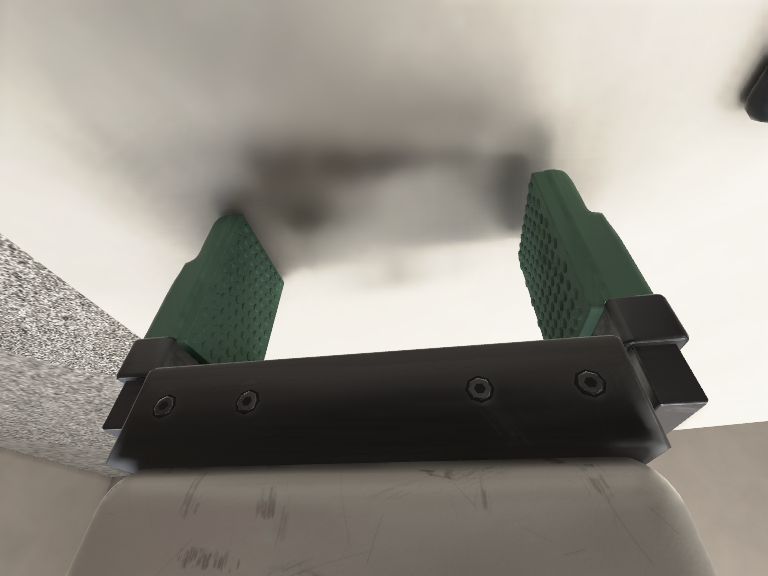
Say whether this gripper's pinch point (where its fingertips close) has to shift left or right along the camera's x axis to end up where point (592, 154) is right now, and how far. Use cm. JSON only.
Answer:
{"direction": "right", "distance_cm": 6.5}

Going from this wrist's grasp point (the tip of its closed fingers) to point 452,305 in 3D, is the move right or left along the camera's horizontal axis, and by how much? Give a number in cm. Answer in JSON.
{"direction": "right", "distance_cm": 3.2}

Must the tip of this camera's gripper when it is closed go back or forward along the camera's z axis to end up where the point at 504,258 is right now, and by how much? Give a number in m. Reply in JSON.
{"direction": "forward", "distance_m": 0.020}

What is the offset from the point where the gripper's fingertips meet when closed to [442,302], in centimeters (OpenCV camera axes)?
(2.7, 2.6, 4.3)

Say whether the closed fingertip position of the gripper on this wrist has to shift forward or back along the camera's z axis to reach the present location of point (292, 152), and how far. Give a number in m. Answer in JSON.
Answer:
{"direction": "back", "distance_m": 0.023}

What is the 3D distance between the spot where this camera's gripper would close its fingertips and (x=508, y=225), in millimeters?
47

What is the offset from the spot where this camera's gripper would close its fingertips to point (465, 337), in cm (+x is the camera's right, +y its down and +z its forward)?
(4.5, 4.7, 7.0)

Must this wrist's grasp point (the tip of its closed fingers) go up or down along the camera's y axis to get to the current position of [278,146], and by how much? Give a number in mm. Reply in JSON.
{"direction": "up", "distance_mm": 23}

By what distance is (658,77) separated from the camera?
0.317ft

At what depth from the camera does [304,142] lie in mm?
105

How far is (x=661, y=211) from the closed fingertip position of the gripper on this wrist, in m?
0.104

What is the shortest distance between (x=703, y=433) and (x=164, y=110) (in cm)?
408.4

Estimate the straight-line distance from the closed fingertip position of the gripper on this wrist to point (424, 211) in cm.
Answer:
1.6

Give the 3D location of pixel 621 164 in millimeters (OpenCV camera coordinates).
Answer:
(78, -41, 117)

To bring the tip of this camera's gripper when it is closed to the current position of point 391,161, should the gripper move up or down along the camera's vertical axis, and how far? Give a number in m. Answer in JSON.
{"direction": "up", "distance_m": 0.021}

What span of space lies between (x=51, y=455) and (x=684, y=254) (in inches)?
155.86

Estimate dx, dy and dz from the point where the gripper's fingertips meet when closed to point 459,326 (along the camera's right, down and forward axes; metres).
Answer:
(0.039, 0.040, 0.061)

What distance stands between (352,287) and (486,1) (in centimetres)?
10.9

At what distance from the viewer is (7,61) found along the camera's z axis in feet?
0.279

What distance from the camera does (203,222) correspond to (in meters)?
0.126
